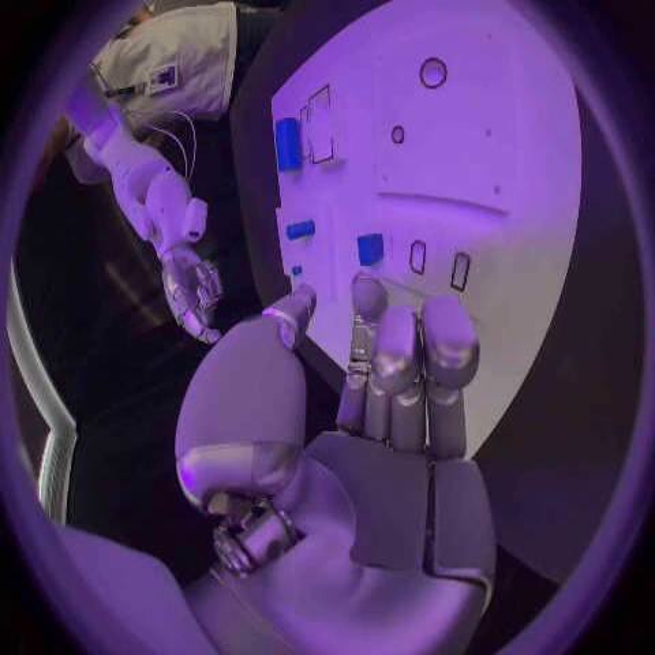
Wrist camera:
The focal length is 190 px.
### What's the depth of the spot at pixel [474, 307] in this frame?
It's roughly 0.114 m from the lens.

### What's the depth of the spot at pixel [468, 284] in this frame?
It's roughly 0.112 m from the lens.

### What's the depth of the spot at pixel [292, 186] in this frame?
It's roughly 0.247 m from the lens.

